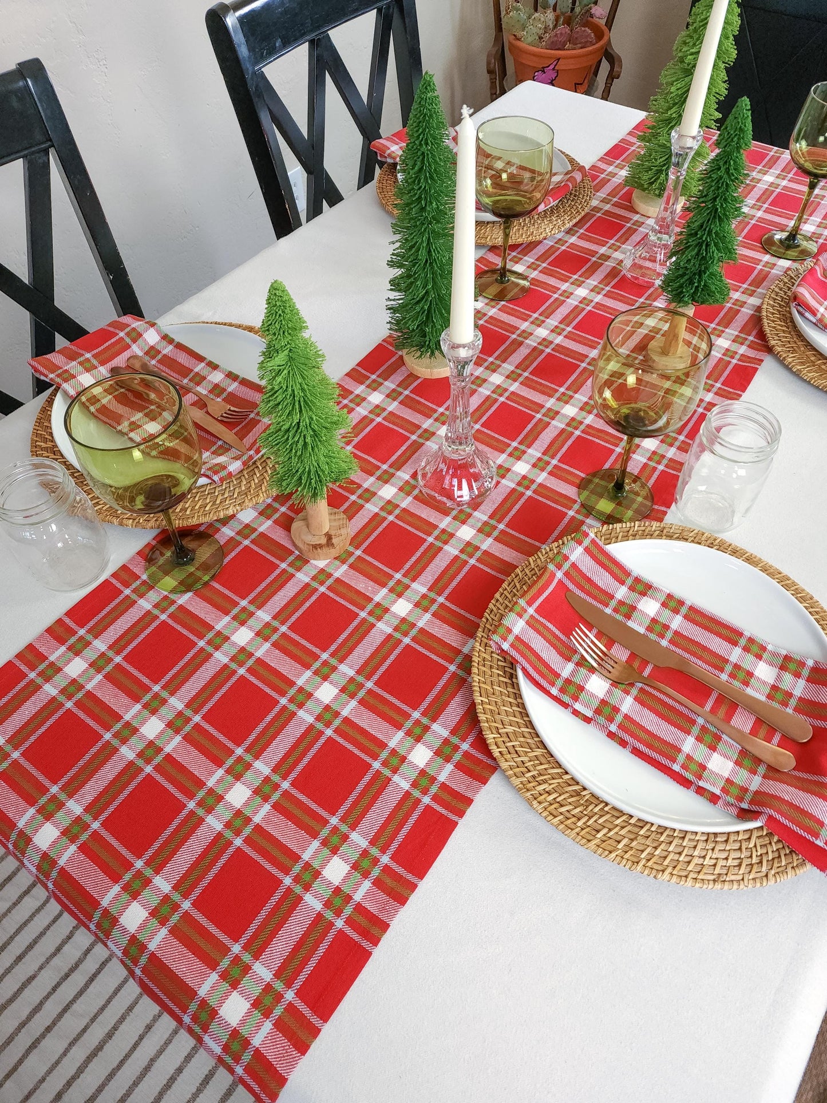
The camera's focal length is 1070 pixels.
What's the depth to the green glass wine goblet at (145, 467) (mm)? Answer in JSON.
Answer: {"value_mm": 845}
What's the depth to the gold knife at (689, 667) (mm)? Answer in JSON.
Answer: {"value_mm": 846}
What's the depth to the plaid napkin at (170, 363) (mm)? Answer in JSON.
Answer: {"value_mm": 1120}
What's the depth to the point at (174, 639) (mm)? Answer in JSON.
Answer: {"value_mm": 918}
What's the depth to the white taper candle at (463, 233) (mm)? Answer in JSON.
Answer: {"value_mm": 828}
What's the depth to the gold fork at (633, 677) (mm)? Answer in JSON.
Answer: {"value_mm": 844}
